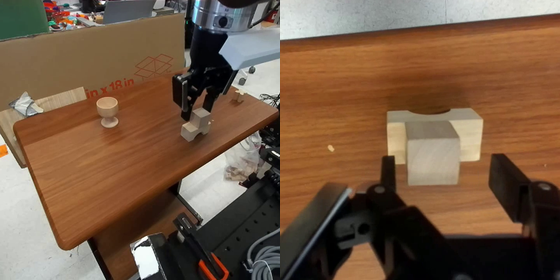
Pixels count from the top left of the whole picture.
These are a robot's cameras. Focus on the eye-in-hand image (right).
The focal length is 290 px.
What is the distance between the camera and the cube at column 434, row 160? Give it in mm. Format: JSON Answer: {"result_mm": 153}
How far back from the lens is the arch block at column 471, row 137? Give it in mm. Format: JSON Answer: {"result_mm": 184}
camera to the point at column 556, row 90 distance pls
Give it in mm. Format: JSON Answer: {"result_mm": 212}
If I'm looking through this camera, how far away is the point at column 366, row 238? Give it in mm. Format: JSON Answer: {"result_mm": 118}
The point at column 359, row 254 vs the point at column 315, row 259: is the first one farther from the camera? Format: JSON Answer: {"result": true}
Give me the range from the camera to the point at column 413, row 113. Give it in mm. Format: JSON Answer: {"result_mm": 197}
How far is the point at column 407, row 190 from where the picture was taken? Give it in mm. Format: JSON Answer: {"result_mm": 229}
